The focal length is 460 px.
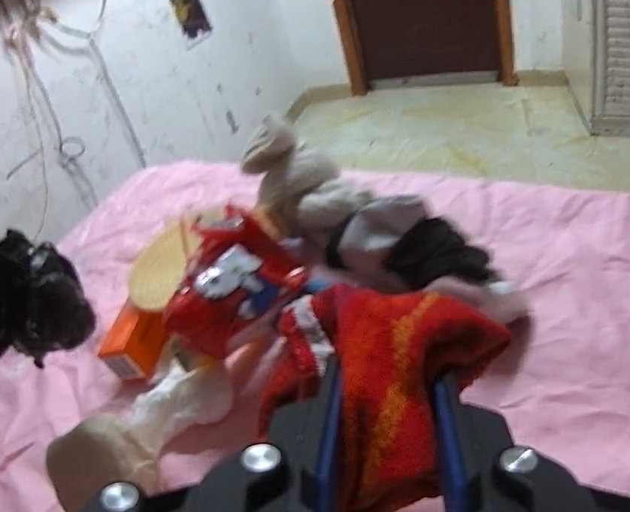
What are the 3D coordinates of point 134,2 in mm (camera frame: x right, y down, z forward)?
(-632, -833, 1300)

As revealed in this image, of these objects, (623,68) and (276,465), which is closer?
(276,465)

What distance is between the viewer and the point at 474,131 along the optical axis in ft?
6.196

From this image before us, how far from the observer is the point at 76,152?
115.2cm

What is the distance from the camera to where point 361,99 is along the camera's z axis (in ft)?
8.054

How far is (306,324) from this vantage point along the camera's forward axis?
0.134m

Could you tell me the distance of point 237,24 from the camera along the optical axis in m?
1.917

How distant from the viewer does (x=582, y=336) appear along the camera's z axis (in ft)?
0.598

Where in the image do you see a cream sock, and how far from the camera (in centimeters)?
(154,422), 19.4 centimeters

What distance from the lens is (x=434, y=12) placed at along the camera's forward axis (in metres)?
2.114

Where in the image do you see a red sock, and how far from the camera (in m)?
[402,384], 0.102 m

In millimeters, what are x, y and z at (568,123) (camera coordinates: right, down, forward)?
(1096, -596, 1758)

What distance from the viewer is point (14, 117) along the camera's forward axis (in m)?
0.947

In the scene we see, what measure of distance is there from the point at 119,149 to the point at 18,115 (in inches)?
15.24

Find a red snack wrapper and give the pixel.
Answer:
(229, 301)

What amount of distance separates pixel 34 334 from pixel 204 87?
5.792ft

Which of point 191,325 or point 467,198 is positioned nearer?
point 191,325

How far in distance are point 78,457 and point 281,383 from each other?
0.106m

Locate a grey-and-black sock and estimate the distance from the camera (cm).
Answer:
(417, 256), 20.3 cm

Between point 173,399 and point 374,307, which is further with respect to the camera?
point 173,399

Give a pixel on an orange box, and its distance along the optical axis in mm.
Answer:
(139,343), 234 mm

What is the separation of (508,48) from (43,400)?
2.447m
